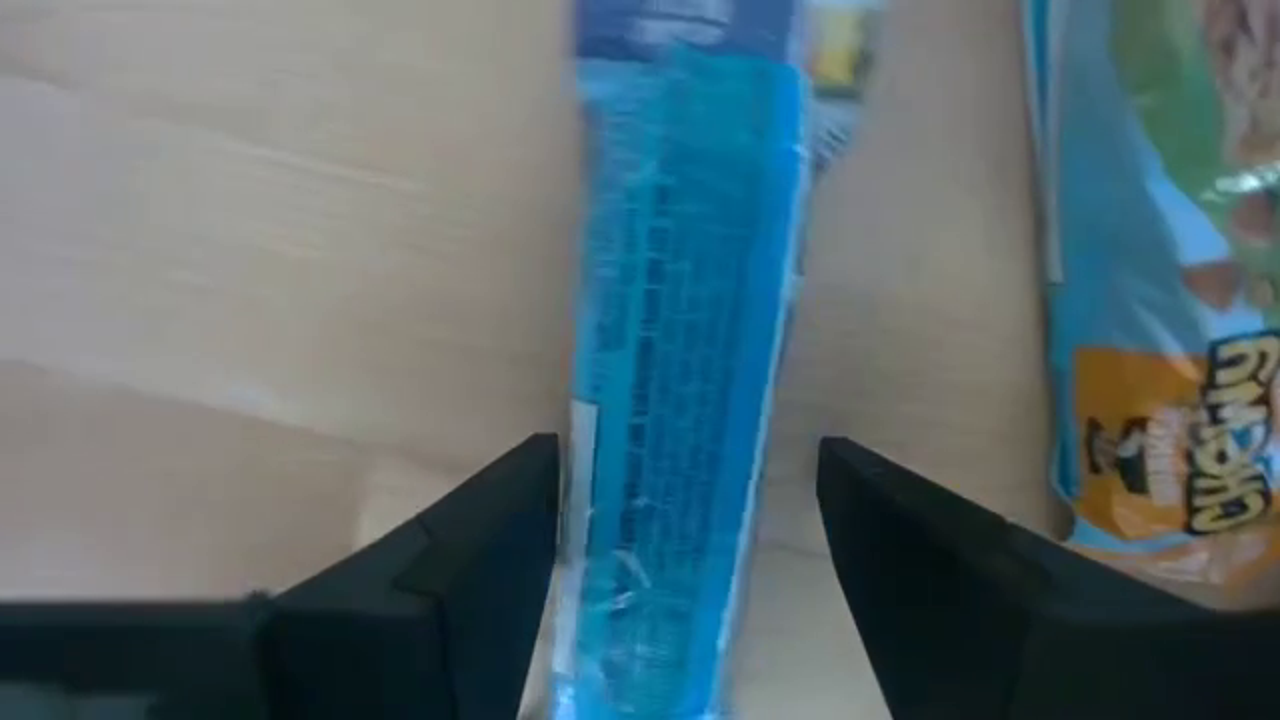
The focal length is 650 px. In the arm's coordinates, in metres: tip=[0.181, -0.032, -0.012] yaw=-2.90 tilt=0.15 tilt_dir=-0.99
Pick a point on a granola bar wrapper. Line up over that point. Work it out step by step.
Granola bar wrapper: pixel (1159, 381)
Where the gripper would land: (699, 466)
Error right in the picture ≈ 0.066 m
Error up in the picture ≈ 0.019 m
Picture right, in the arm's axes = (cos(yaw), sin(yaw)) = (cos(-2.90), sin(-2.90)) = (-0.971, -0.239)
Picture up, in the arm's axes = (-sin(yaw), cos(yaw)) = (0.239, -0.971)
Move = error right × picture right + error up × picture up = 0.066 × (-0.971, -0.239) + 0.019 × (0.239, -0.971) = (-0.060, -0.034) m
New position = tip + move = (0.181, -0.032) + (-0.060, -0.034) = (0.121, -0.066) m
Length of the move = √((-0.060)² + (-0.034)²) = 0.069 m
Lined up before the move (within 0.02 m)? 0.069 ≥ 0.02, so no
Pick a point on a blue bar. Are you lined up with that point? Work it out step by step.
Blue bar: pixel (681, 343)
Where the gripper would land: (699, 466)
Error right in the picture ≈ -0.004 m
Error up in the picture ≈ 0.025 m
Picture right, in the arm's axes = (cos(yaw), sin(yaw)) = (cos(-2.90), sin(-2.90)) = (-0.971, -0.239)
Picture up, in the arm's axes = (-sin(yaw), cos(yaw)) = (0.239, -0.971)
Move = error right × picture right + error up × picture up = -0.004 × (-0.971, -0.239) + 0.025 × (0.239, -0.971) = (0.010, -0.023) m
New position = tip + move = (0.181, -0.032) + (0.010, -0.023) = (0.191, -0.055) m
Length of the move = √(0.010² + (-0.023)²) = 0.025 m
Lined up (within 0.02 m)? 0.025 ≥ 0.02, so no
